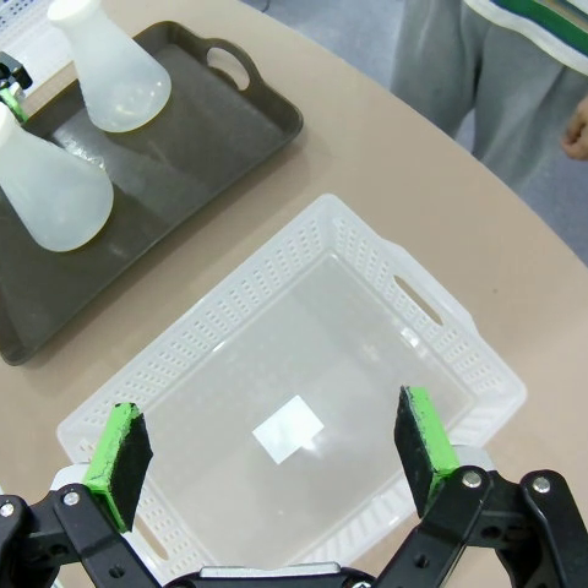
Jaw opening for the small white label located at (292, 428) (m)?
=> approximately 0.050 metres
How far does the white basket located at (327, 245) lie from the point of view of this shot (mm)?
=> approximately 389 millimetres
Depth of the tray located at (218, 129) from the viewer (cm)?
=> approximately 45.6 centimetres
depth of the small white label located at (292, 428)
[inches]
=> approximately 14.3 inches
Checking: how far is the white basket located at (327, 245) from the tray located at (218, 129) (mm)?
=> approximately 187 millimetres
